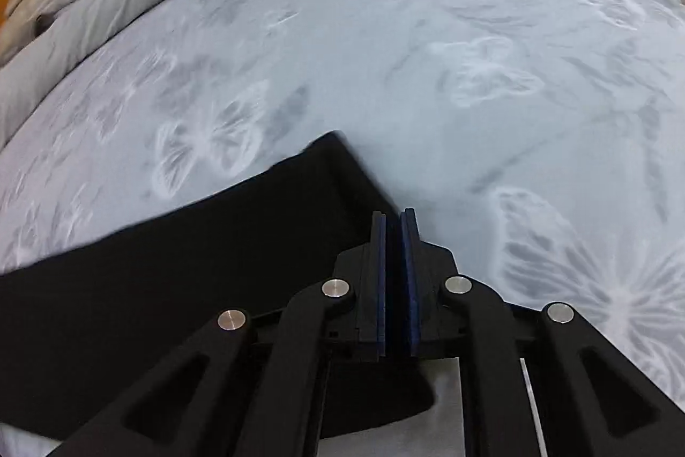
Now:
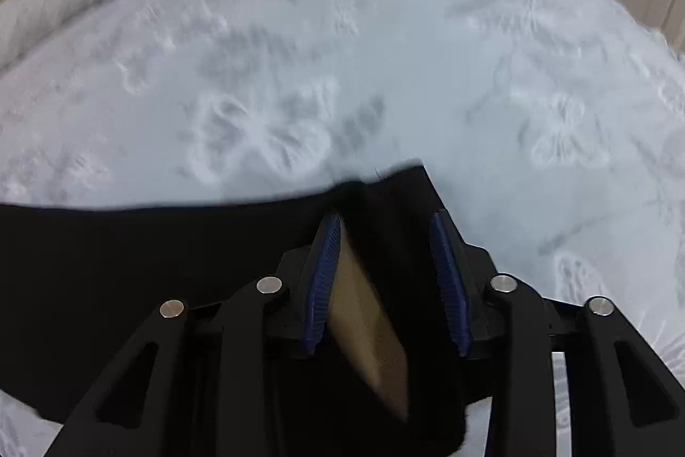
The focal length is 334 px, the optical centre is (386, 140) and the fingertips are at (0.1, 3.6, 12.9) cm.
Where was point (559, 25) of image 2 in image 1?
out of view
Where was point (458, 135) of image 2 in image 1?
[378, 98]
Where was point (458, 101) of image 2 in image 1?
[378, 68]
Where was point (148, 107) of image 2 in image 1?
[118, 150]
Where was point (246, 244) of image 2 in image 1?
[193, 240]
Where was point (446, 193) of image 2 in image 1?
[367, 154]
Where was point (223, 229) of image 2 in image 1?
[176, 231]
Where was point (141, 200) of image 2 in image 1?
[117, 227]
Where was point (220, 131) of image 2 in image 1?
[174, 153]
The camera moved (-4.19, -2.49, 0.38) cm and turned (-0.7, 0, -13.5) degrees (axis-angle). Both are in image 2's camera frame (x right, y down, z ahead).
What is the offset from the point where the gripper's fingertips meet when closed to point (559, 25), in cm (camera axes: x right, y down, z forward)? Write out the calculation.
Match in image 1: out of view, so can't triangulate
Depth ≈ 27.5 cm
Right of the camera ≈ 16.6 cm
Down from the camera ≈ -11.0 cm
Offset = (right, down, depth) - fingertips = (16.6, -11.0, 27.5) - (0.1, 3.6, 12.9) = (16.5, -14.6, 14.6) cm
Would closing now pinch that exact spot? no
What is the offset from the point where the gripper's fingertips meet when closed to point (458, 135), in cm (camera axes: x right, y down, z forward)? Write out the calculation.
Match in image 1: (378, 98)
Lens distortion: small
Without the rotation = (378, 98) rotated by (0.7, 0, 13.5) degrees = (389, 93)
Parallax in x = 389 - 458 = -69 px
Pixels from centre = 389 - 386 = 3 px
Depth = (focal length · move right - pixels from centre · move ahead) / parallax = (334 · (-4.19) - 3 · 0.38) / (-69) = (-1399.46 - 1.14) / (-69) = -1400.6 / (-69) = 20.3 cm
Right of the camera = (x - centre x) · depth / focal length = (458 - 386) · 20.3 / 334 = 4.4 cm
Down from the camera = (y - centre y) · depth / focal length = (135 - 140) · 20.3 / 334 = -0.3 cm
Offset = (right, down, depth) - fingertips = (4.4, -0.3, 20.3) - (0.1, 3.6, 12.9) = (4.3, -3.9, 7.4) cm
Would closing now pinch that exact spot? no
